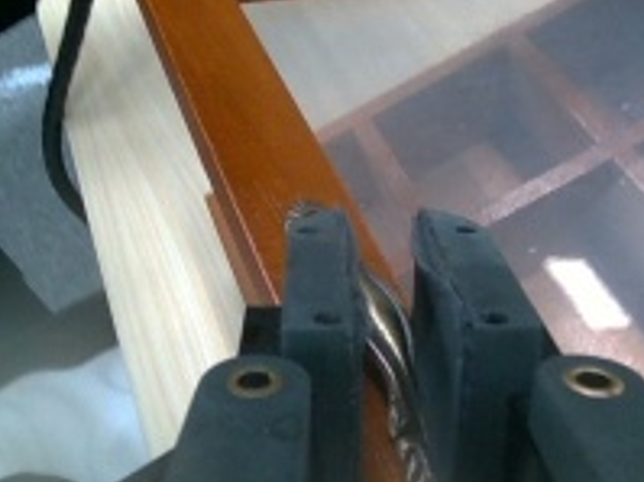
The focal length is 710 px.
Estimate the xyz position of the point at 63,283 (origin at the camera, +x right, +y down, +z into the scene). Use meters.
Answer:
(-0.485, 0.079, 1.317)

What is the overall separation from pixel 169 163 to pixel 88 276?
1.015 m

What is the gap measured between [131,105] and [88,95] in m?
0.034

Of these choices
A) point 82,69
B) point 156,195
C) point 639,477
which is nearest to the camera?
point 639,477

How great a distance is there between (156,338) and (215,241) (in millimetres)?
51

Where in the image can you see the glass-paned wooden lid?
[199,46]

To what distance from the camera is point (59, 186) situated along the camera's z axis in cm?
40.8

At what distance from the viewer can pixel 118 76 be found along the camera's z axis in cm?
40.6

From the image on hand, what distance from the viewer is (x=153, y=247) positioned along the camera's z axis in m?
0.334

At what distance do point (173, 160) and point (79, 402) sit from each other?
0.143 metres

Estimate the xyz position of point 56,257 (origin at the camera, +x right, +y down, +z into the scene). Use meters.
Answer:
(-0.512, 0.031, 1.354)

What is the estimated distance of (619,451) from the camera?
0.061 m

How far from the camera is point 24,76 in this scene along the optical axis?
1.678m

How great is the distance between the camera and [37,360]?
1.625ft

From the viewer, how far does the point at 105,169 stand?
370mm

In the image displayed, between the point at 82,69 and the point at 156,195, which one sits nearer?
the point at 156,195

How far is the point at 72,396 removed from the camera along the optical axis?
1.273 ft
